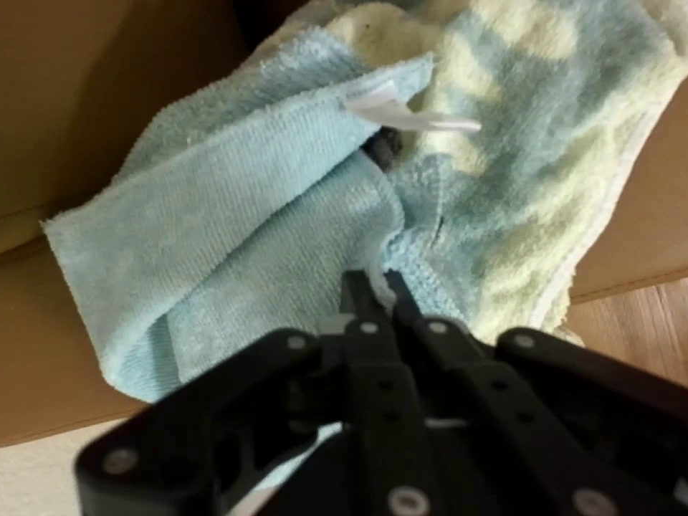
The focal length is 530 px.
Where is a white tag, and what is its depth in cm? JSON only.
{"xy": [375, 106], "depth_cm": 17.7}
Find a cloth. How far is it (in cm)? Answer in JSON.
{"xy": [248, 205], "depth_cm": 18.0}
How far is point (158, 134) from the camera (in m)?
0.203
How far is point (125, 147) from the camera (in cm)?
24.7
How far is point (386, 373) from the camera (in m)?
0.103
